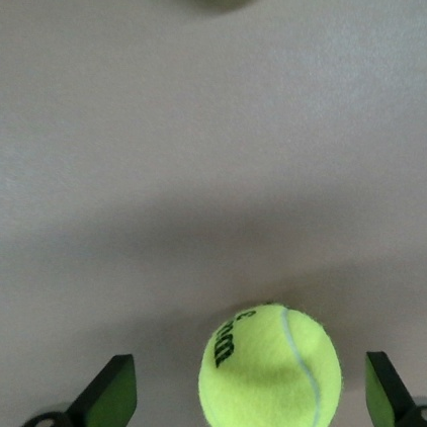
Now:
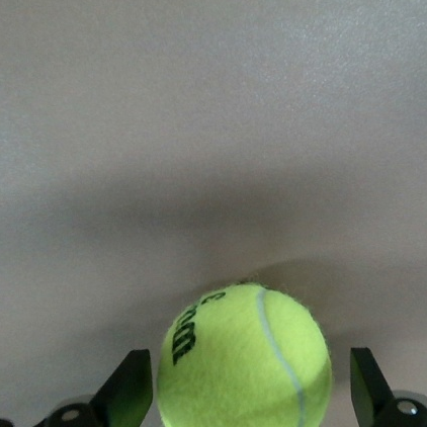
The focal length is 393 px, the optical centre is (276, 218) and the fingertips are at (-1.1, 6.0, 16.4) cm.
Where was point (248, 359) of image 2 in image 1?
[276, 362]
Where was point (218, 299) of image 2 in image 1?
[250, 316]
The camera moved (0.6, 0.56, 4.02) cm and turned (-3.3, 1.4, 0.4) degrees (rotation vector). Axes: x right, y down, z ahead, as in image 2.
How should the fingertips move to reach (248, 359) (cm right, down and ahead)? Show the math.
Same point in image 1: (276, 362)
Lens distortion: small
With the camera's turn undone = (276, 362) rotated by (3.3, -1.4, -0.4) degrees = (267, 337)
Disparity in y = 337 - 359 = -22 px
Pixels from centre = 337 - 218 = 119 px
Depth = (focal length · move down - pixels from centre · move ahead) / disparity = (393 · 0.56 - 119 · 4.02) / (-22) = (220.08 - 478.38) / (-22) = -258.3 / (-22) = 11.7 cm
Right of the camera = (x - centre x) · depth / focal length = (248 - 276) · 11.7 / 393 = -0.8 cm
Down from the camera = (y - centre y) · depth / focal length = (359 - 218) · 11.7 / 393 = 4.2 cm
Offset = (right, down, depth) - fingertips = (-0.8, 4.2, 11.7) - (-1.1, 6.0, 16.4) = (0.3, -1.8, -4.7) cm
Between the fingers? no
